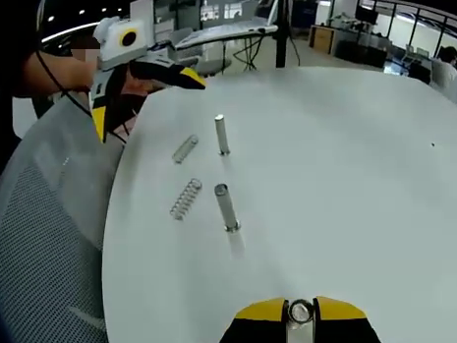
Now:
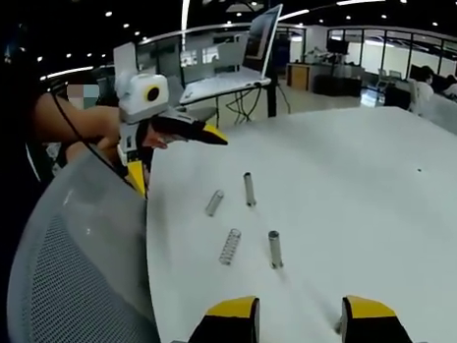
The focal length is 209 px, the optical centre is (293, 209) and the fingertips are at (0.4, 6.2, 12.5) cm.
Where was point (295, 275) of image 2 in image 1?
[251, 241]
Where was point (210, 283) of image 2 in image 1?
[157, 239]
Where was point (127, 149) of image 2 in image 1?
[95, 96]
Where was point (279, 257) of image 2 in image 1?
[233, 217]
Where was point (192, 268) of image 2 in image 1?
[143, 220]
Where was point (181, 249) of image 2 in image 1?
[139, 197]
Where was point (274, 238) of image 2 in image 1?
[222, 193]
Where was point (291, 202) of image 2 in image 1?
[270, 155]
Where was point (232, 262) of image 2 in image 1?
[185, 217]
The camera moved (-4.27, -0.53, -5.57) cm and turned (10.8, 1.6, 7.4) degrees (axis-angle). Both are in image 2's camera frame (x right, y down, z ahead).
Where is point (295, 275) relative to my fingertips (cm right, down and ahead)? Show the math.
Same point in image 1: (251, 241)
Lens distortion: small
Without the rotation = (251, 241) rotated by (-10.8, -1.6, -7.4) degrees = (250, 289)
Disparity in x = 250 - 295 = -45 px
Pixels from centre = 250 - 293 = -43 px
Depth = (focal length * move right - pixels from centre * move ahead) / disparity = (209 * (-4.27) - (-43) * (-5.57)) / (-45) = (-892.43 - 239.51) / (-45) = -1131.94 / (-45) = 25.2 cm
Right of the camera ≈ 0.2 cm
Down from the camera ≈ 8.3 cm
Offset = (right, down, depth) - fingertips = (0.2, 8.3, 25.2) - (0.4, 6.2, 12.5) = (-0.2, 2.1, 12.7) cm
Would the fingertips close on that exact spot? no
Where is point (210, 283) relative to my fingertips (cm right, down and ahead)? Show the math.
Same point in image 1: (157, 239)
Lens distortion: too large to triangulate
Depth ≈ 23.0 cm
Right of the camera ≈ -10.2 cm
Down from the camera ≈ 9.1 cm
Offset = (right, down, depth) - fingertips = (-10.2, 9.1, 23.0) - (0.4, 6.2, 12.5) = (-10.6, 2.9, 10.5) cm
Would the fingertips close on that exact spot? no
